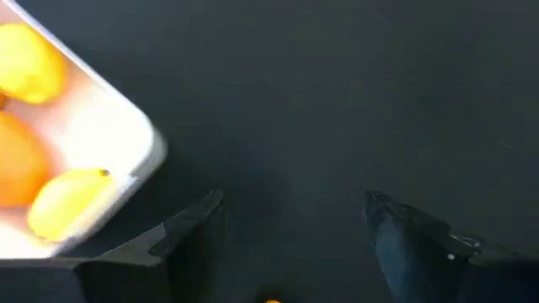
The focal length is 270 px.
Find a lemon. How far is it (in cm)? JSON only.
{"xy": [32, 62], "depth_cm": 21.5}
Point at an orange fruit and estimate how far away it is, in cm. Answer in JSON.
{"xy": [25, 164], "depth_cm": 21.5}
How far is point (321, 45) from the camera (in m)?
0.295
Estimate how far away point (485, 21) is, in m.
0.324
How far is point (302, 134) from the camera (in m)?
0.287
